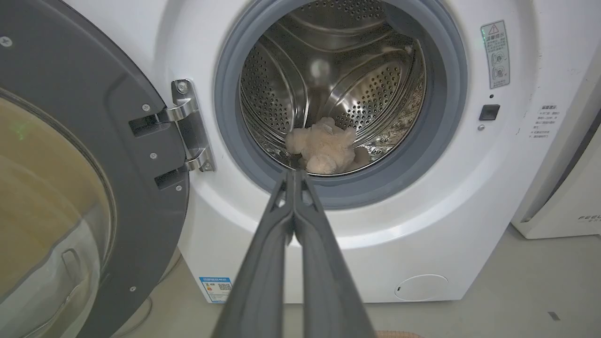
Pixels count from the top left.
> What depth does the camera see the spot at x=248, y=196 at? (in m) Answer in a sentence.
From where the picture was taken, the spot at x=248, y=196 is about 0.408 m away.
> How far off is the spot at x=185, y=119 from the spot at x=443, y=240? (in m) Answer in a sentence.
Taking depth into account, the spot at x=443, y=240 and the spot at x=185, y=119 are 0.480 m apart.
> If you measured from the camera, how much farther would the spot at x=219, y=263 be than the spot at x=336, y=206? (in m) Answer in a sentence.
The distance from the camera to the spot at x=219, y=263 exceeds that to the spot at x=336, y=206 by 0.064 m.
